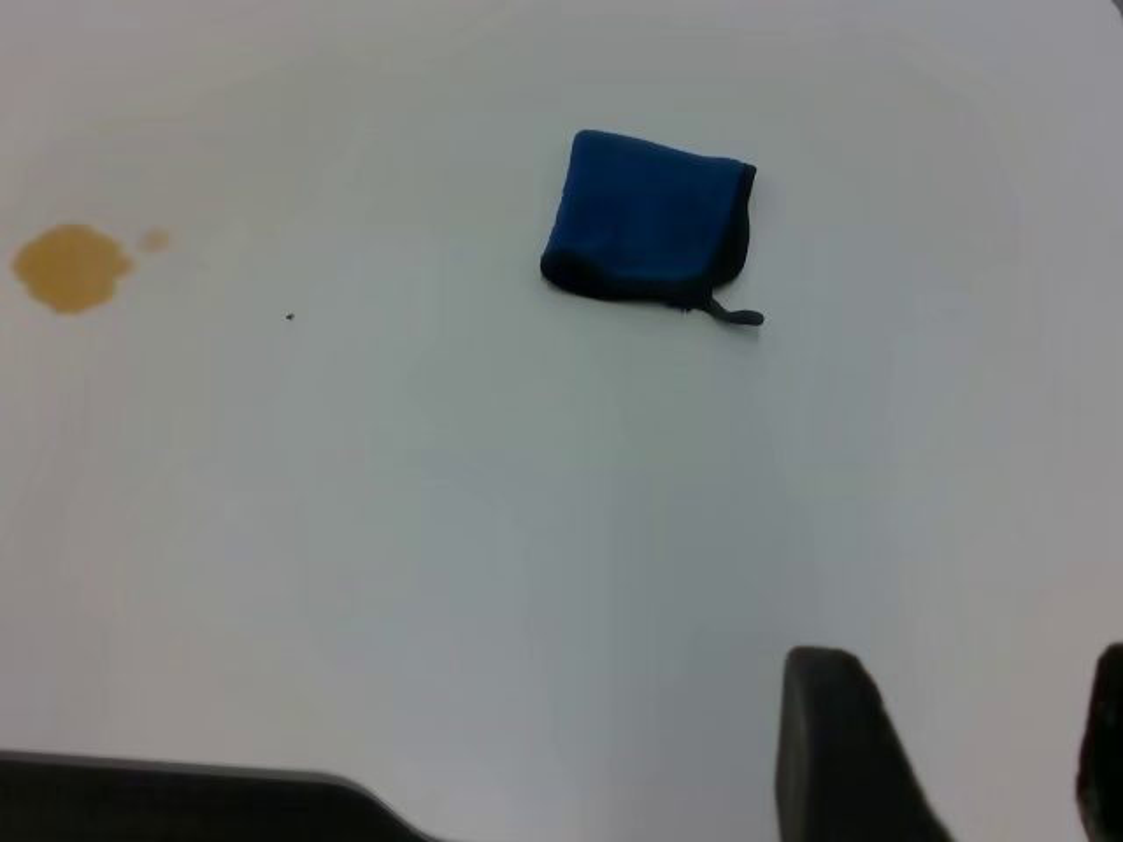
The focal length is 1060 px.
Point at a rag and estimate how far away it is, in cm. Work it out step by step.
Location: (648, 218)
Endpoints: (559, 207), (749, 243)
Size in pixels = √((749 - 559)² + (243 - 207)²) = 193 px
Physical size ≈ 11.1 cm
Distance from the camera = focal length · physical size / size in pixels = 1060 · 11.1 / 193 = 61.0 cm
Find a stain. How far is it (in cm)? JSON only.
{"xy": [71, 269], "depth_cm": 59.9}
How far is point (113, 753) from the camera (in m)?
0.458
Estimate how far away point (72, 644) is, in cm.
48.3
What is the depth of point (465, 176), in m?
0.643
